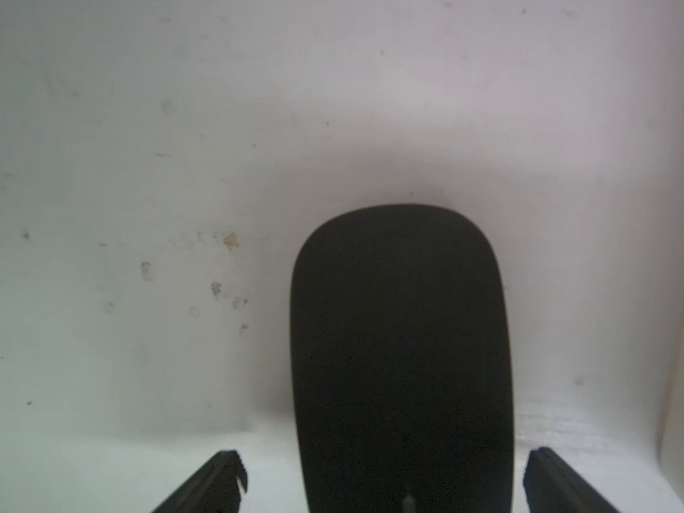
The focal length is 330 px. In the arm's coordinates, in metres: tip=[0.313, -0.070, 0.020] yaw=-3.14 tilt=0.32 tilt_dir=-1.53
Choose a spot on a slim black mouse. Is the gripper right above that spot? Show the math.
Slim black mouse: at (370, 450)
Where the gripper would land: (387, 464)
Gap right in the image ≈ -0.004 m
Gap up in the image ≈ 0.010 m
Image right, in the arm's axes = (cos(yaw), sin(yaw)) = (cos(-3.14), sin(-3.14)) = (-1.000, -0.002)
Image up, in the arm's axes = (-sin(yaw), cos(yaw)) = (0.002, -1.000)
Move = gap right × image right + gap up × image up = -0.004 × (-1.000, -0.002) + 0.010 × (0.002, -1.000) = (0.004, -0.010) m
New position = tip + move = (0.313, -0.070) + (0.004, -0.010) = (0.317, -0.080) m
Length of the move = √(0.004² + (-0.010)²) = 0.011 m
Lined up (within 0.02 m)? 0.011 < 0.02, so yes
